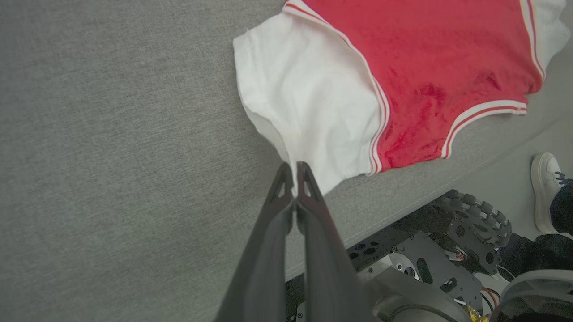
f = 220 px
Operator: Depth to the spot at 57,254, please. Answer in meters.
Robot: ~0.126 m
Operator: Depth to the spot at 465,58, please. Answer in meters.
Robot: ~0.214 m
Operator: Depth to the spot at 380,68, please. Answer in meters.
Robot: ~0.186 m
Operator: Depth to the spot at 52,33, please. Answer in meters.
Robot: ~0.130 m
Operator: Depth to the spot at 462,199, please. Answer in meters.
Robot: ~0.426 m
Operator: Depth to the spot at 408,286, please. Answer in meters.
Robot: ~0.329 m
